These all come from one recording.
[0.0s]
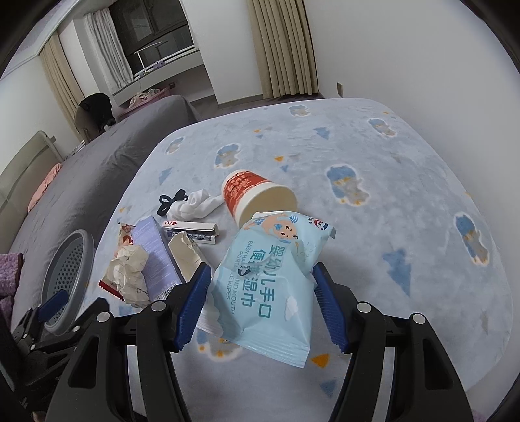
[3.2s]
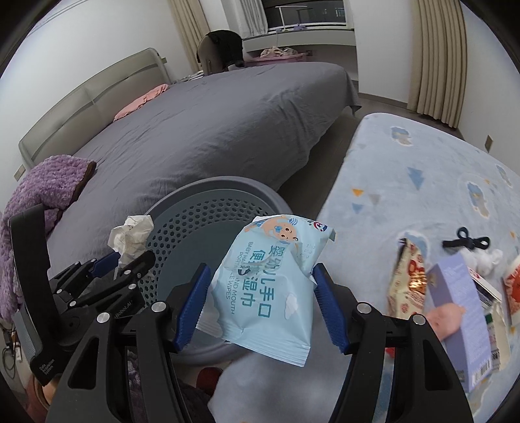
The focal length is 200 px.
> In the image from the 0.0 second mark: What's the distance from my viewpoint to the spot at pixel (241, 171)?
The depth of the spot at pixel (241, 171) is 0.240 meters.
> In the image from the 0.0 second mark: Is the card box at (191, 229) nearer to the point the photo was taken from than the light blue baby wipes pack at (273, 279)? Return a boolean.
False
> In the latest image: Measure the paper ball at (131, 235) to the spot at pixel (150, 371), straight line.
The distance from the paper ball at (131, 235) to the spot at pixel (150, 371) is 0.165 meters.
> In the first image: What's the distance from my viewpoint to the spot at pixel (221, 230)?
The distance between the lens and the spot at pixel (221, 230) is 0.258 meters.
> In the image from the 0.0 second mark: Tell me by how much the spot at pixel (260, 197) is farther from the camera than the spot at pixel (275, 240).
The spot at pixel (260, 197) is more remote from the camera than the spot at pixel (275, 240) by 0.074 meters.
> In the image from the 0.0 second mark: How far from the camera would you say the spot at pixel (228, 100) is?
The spot at pixel (228, 100) is at a depth of 1.831 meters.
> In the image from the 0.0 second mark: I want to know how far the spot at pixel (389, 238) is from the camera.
The distance between the lens and the spot at pixel (389, 238) is 0.197 meters.
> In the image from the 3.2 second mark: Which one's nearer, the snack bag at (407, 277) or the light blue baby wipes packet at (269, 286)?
The nearer to the camera, of the snack bag at (407, 277) and the light blue baby wipes packet at (269, 286), is the light blue baby wipes packet.
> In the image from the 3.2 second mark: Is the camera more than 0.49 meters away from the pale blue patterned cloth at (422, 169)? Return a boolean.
False
